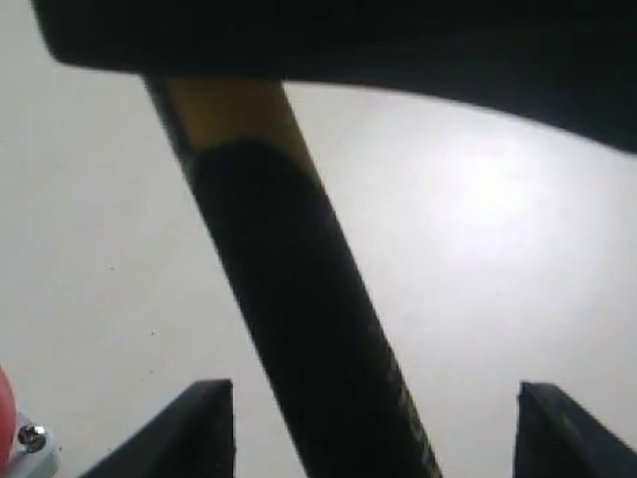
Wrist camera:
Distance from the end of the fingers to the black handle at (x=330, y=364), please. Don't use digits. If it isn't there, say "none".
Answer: thirty-one millimetres
